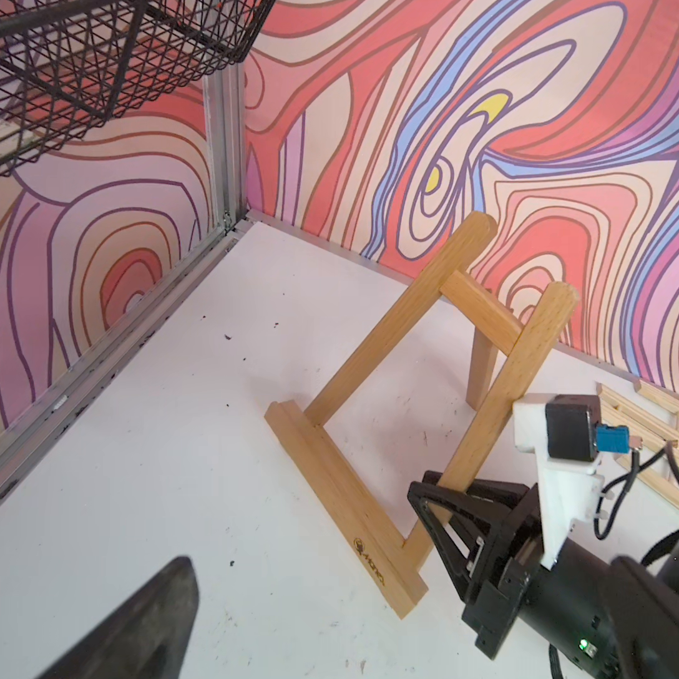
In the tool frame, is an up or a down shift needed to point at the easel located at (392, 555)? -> down
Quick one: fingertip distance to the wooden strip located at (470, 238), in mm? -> 244
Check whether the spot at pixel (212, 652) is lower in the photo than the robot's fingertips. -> yes
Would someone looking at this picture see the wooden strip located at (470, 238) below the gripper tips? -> no
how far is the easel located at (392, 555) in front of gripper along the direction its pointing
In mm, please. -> 164
